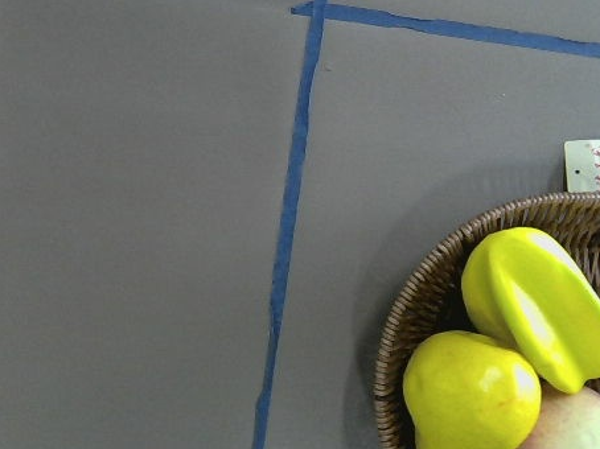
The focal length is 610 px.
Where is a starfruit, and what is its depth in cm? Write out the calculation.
Position in the image: (529, 296)
Opposite edges: (507, 344), (580, 271)
Span in the image = sqrt((580 - 507)^2 + (344 - 271)^2) = 103 px
Real span: about 5.6 cm
Distance = focal length * real span / span in the image = 610 * 5.6 / 103 = 33.2 cm
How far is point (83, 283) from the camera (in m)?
0.387
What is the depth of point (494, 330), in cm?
35.2
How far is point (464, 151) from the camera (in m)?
0.402
